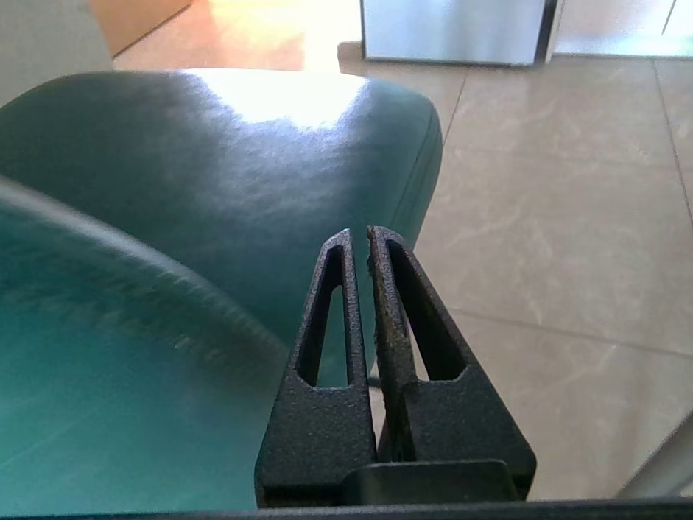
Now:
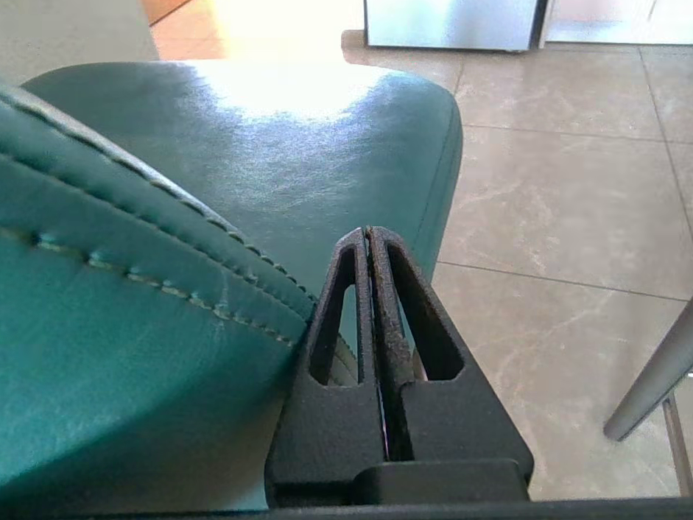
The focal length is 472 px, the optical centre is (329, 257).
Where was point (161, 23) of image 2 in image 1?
[156, 33]
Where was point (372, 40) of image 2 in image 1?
[370, 53]
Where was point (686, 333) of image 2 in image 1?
[692, 442]
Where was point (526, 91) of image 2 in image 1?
[529, 110]
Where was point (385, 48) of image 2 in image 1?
[384, 61]
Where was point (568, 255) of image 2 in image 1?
[568, 301]
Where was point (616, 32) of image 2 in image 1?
[628, 44]
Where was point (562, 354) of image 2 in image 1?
[557, 420]
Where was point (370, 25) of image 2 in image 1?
[367, 36]
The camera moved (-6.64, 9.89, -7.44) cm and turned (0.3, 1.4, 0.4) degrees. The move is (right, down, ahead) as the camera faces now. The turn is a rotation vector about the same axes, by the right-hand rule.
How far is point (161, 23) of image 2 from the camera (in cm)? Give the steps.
In image 1: (156, 33)
Lens distortion: small
With the camera's turn undone = (156, 33) rotated by (-0.3, -1.4, -0.4) degrees = (142, 35)
Shift in x = 142 - 161 = -19 px
Pixels from centre = 142 - 329 = -187 px
Depth = (focal length * move right - pixels from centre * move ahead) / shift = (472 * (-6.64) - (-187) * (-7.44)) / (-19) = (-3134.08 - 1391.28) / (-19) = -4525.36 / (-19) = 238.2 cm
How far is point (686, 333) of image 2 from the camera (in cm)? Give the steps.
In image 1: (692, 442)
Lens distortion: small
With the camera's turn undone = (692, 442) rotated by (-0.3, -1.4, -0.4) degrees = (676, 439)
Shift in y = 439 - 333 = 106 px
Pixels from centre = 439 - 257 = 182 px
Depth = (focal length * move down - pixels from centre * move ahead) / shift = (472 * 9.89 - 182 * (-7.44)) / 106 = (4668.08 - (-1354.08)) / 106 = 6022.16 / 106 = 56.8 cm
